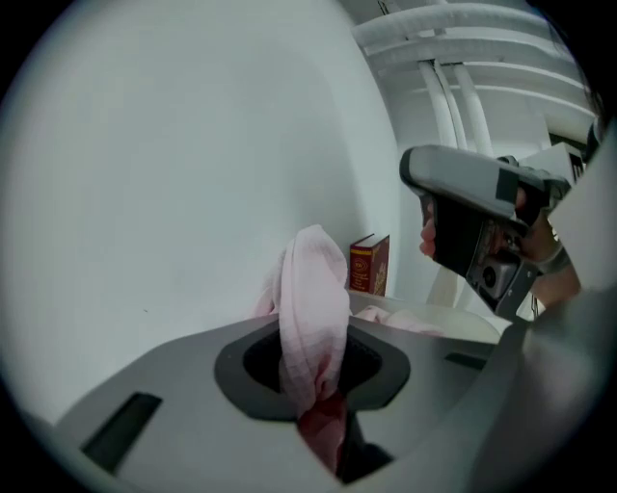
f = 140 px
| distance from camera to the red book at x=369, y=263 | 286 mm |
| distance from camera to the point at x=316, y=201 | 213 mm |
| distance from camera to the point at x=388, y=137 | 589 mm |
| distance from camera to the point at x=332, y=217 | 249 mm |
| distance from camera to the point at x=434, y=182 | 67 mm |
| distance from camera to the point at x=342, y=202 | 271 mm |
